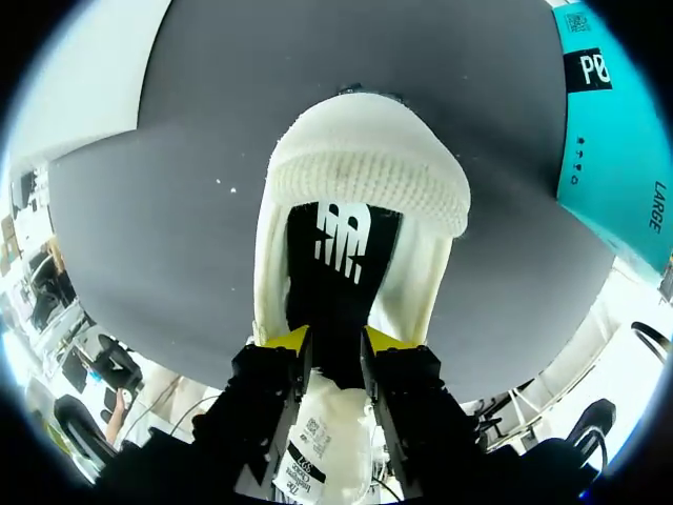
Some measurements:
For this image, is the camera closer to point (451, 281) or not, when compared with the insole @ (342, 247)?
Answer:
no
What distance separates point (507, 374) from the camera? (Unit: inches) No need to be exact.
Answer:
~11 in
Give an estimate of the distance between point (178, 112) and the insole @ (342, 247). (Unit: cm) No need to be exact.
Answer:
~17 cm
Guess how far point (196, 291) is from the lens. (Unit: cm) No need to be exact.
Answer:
~19 cm
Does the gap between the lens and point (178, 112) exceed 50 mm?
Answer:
yes
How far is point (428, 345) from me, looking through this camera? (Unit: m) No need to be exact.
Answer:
~0.22 m
